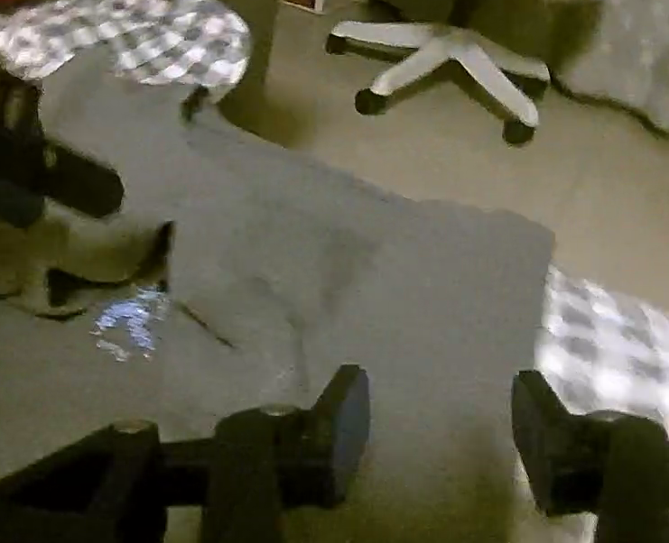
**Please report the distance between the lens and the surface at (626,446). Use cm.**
8.6 cm

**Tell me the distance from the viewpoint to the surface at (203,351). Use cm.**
24.4 cm

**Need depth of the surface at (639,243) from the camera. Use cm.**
116.0 cm

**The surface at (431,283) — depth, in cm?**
29.9 cm

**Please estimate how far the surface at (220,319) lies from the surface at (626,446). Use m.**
0.190 m

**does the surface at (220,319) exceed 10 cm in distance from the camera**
yes

